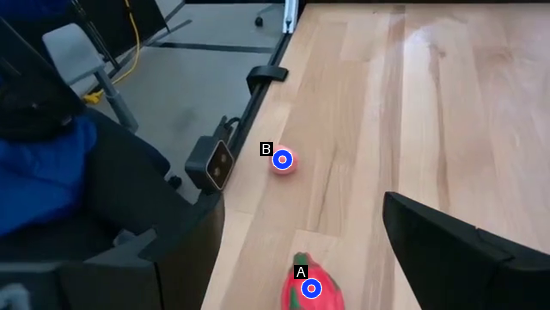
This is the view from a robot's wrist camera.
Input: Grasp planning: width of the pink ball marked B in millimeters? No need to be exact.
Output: Approx. 32 millimetres.
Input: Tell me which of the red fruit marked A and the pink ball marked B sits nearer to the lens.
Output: The red fruit.
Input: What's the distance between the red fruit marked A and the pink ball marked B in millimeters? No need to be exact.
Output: Approx. 137 millimetres.
